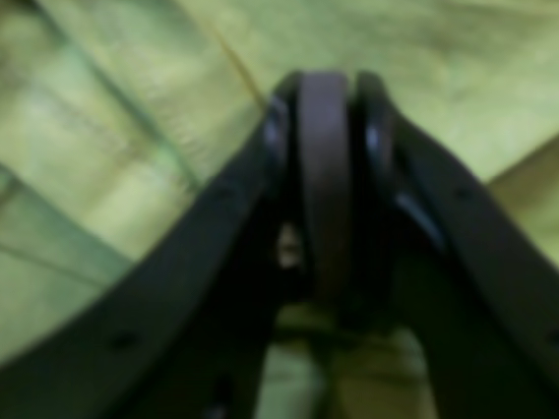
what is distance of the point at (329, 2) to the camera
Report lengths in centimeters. Around 10.5 cm
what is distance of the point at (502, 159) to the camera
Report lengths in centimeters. Around 9.8 cm
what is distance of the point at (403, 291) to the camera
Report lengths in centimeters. Around 9.3 cm
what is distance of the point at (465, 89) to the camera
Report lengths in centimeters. Around 10.4 cm
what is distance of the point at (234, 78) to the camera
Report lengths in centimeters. Around 10.7 cm
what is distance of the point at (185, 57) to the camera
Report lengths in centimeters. Around 10.8 cm
